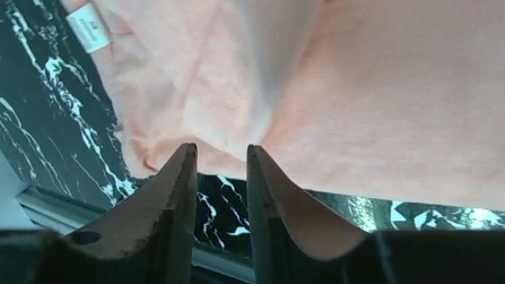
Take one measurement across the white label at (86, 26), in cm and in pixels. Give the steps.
Physical span ≈ 2.6 cm
Opposite edges: (78, 9), (99, 49)
Span in the image = sqrt((99 - 78)^2 + (49 - 9)^2) = 45 px
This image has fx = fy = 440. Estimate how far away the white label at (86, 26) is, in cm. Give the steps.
Depth = focal length * physical span / span in the image = 440 * 2.6 / 45 = 25.4 cm
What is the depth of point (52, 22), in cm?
29.1
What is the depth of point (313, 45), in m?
0.175
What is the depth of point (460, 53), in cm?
14.2
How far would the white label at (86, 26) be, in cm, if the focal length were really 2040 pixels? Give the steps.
Depth = focal length * physical span / span in the image = 2040 * 2.6 / 45 = 117.9 cm
